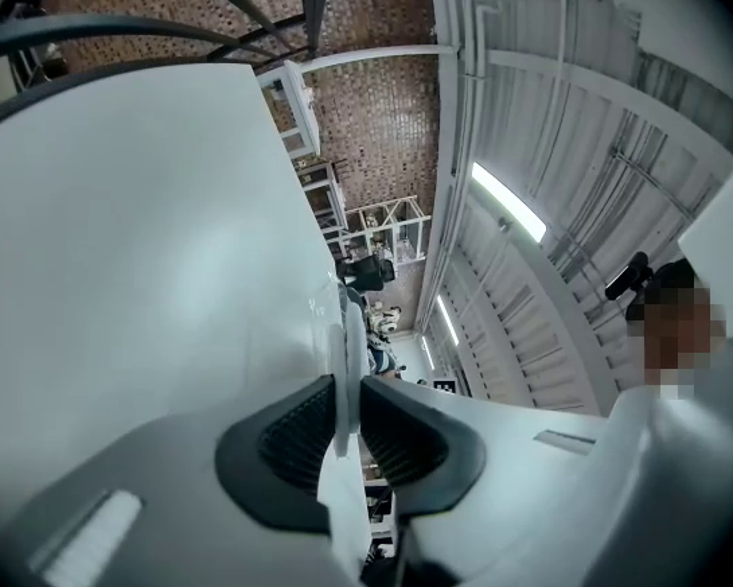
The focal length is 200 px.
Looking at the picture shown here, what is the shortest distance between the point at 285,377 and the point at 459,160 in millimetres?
3190

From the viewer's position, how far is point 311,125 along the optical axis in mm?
963

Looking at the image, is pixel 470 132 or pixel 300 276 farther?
pixel 470 132

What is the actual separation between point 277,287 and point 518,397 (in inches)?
144.32

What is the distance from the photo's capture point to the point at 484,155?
2250 millimetres

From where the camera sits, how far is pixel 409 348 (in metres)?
4.83

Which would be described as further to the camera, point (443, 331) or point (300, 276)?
point (443, 331)

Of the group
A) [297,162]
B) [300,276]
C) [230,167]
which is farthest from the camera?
[297,162]

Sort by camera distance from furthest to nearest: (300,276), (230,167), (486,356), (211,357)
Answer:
(486,356)
(300,276)
(230,167)
(211,357)

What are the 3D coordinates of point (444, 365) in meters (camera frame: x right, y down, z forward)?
(1.852, 1.712, 4.608)

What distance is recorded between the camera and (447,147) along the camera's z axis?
2405mm

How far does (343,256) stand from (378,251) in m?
0.56

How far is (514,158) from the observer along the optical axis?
70.84 inches

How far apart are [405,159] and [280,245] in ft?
9.79

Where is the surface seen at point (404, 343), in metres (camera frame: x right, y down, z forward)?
(0.922, 1.233, 4.900)

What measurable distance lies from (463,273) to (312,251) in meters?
3.78

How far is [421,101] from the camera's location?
186.7 cm

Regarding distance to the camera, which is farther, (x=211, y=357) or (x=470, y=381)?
(x=470, y=381)

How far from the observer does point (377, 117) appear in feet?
6.48

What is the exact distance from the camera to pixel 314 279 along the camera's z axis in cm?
41.2

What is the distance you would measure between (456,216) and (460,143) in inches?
44.84

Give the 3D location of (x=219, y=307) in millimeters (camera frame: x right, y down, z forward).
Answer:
(-106, 12, 127)

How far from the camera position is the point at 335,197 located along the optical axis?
2.28m
